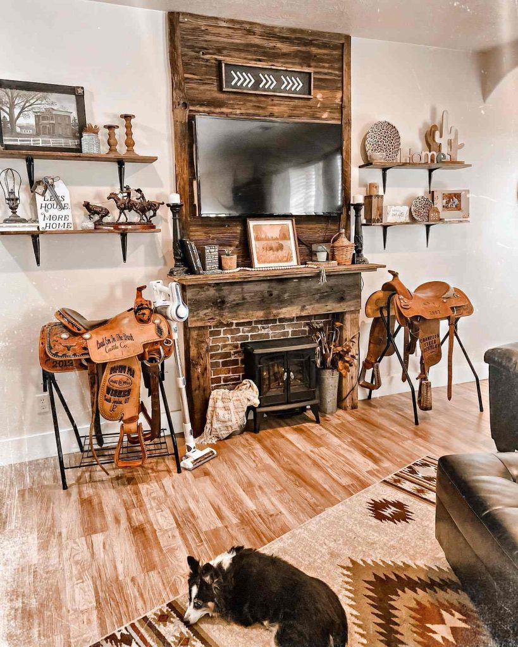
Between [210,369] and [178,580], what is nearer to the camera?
[178,580]

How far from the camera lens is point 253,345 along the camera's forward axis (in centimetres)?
314

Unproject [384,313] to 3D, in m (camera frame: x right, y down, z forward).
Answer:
(0.89, -0.07, 3.43)

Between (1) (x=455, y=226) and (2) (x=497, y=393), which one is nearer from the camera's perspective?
(2) (x=497, y=393)

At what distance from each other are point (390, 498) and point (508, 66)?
202cm

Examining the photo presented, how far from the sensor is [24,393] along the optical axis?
2.76 m

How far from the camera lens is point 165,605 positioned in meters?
1.69

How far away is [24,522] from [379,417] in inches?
85.5

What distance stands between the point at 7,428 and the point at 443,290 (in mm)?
2856

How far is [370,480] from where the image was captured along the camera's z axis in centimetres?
246

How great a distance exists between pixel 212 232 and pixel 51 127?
1.05 metres

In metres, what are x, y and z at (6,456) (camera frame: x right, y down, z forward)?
(-1.42, 0.75, 2.74)

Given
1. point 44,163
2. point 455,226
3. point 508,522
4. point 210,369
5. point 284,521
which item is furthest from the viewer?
point 455,226

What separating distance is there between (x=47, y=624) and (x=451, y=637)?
130 centimetres

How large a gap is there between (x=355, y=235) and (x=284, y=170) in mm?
659

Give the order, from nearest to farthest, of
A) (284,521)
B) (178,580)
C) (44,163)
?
(178,580) → (284,521) → (44,163)

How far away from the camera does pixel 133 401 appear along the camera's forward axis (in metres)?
2.47

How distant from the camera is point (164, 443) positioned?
9.54 feet

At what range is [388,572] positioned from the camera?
179 cm

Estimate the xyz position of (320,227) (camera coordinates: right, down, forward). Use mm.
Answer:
(423, -660, 3354)

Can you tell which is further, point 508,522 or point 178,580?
point 178,580

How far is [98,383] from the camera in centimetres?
255

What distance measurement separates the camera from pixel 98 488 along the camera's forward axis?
2465 millimetres
